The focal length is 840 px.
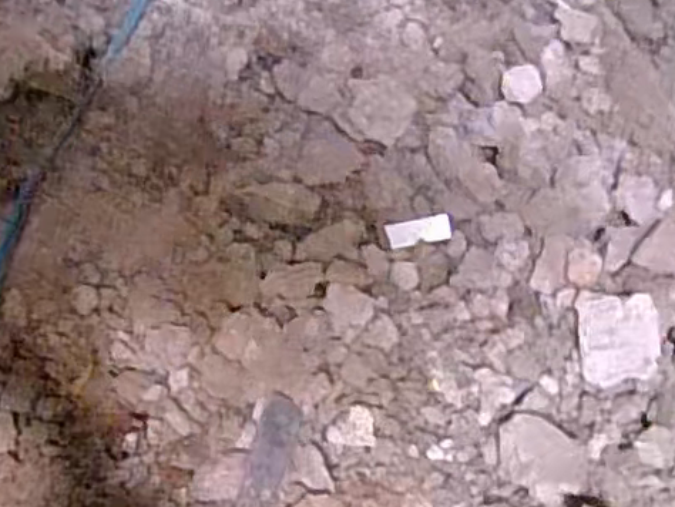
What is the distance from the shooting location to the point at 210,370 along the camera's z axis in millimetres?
465

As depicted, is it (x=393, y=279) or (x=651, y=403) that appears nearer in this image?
(x=651, y=403)

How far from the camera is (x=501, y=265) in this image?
0.47m

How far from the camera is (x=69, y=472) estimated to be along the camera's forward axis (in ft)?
1.45

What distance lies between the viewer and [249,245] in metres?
0.50

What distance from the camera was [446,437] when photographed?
0.43m

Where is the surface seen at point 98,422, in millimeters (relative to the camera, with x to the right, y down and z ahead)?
(-127, 90, 454)

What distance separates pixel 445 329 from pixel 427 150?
0.363 feet

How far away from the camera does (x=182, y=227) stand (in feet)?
1.66

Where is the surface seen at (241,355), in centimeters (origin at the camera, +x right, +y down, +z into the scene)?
(-5.3, 5.7, 46.8)

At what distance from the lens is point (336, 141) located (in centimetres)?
51.5

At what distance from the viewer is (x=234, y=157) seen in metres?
0.52

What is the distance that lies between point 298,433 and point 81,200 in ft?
0.64

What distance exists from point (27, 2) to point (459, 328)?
0.36 m

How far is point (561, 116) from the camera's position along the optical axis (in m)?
0.51

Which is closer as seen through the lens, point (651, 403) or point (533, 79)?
point (651, 403)

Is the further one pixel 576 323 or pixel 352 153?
pixel 352 153

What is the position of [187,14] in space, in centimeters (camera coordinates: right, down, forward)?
(-9.7, -15.4, 56.1)

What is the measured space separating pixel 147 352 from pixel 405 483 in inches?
6.38

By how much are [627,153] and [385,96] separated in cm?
15.0

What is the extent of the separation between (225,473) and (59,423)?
9.4 cm
